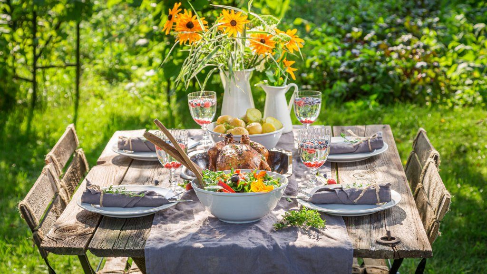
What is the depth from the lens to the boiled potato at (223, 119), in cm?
257.8
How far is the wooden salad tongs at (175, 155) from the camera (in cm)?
190.0
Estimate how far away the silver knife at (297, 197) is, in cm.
197.5
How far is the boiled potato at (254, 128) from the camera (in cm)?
247.9
